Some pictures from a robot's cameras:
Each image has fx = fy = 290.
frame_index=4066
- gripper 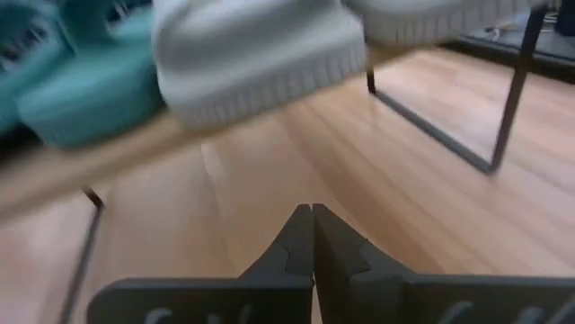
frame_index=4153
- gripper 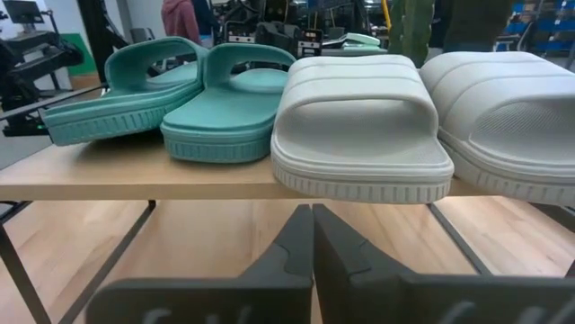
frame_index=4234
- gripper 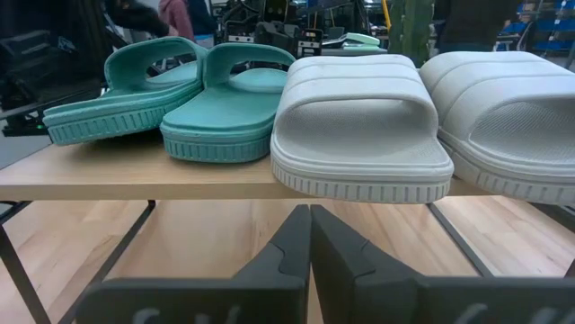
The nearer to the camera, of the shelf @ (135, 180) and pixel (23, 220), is the shelf @ (135, 180).
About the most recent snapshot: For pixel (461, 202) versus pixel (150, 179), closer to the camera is pixel (150, 179).
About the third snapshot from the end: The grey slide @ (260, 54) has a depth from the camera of 12.6 cm.
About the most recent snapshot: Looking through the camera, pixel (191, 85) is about 28.6 cm away.
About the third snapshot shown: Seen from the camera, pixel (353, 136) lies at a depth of 17.1 cm.
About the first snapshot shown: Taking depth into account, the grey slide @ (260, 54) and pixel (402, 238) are 17.7 cm apart.
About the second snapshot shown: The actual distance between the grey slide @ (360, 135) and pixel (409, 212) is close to 26.9 cm.
